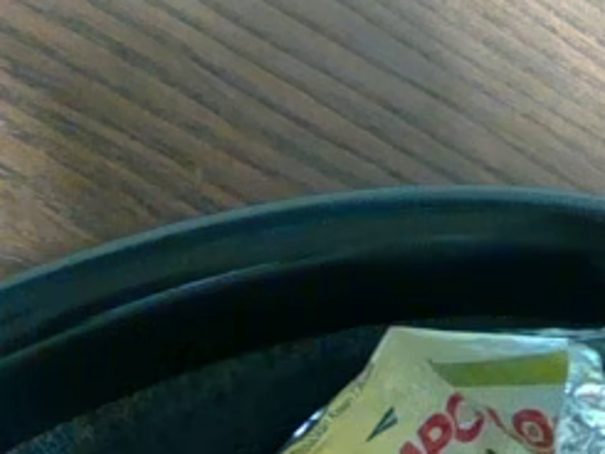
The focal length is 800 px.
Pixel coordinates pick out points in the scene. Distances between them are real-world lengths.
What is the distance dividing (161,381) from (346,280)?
0.097ft

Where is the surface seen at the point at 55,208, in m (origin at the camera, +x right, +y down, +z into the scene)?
(-0.034, -0.002, 0.119)

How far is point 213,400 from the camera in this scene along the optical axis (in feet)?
0.370

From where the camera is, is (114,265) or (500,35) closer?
(114,265)

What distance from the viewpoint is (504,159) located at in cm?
15.3

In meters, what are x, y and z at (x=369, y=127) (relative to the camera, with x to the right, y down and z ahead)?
(0.012, -0.017, 0.143)

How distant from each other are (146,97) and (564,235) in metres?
0.069

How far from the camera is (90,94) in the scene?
127 mm

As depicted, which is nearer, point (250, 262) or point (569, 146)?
point (250, 262)

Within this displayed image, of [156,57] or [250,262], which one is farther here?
[156,57]

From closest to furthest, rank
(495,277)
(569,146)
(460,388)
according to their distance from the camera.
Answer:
(460,388)
(495,277)
(569,146)

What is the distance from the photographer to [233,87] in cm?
13.6

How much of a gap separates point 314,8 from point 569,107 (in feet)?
0.184

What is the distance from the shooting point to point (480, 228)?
0.400ft

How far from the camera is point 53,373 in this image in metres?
0.102

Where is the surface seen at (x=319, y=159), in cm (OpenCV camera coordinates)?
(0.3, -1.1, 13.7)

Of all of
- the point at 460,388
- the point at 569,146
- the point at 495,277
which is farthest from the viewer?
the point at 569,146

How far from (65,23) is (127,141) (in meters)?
0.020

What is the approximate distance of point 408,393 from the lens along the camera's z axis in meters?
0.094

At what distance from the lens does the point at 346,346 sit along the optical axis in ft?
0.397

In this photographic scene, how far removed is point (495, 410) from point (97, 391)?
0.051 m

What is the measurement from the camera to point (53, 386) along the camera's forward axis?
4.02 inches
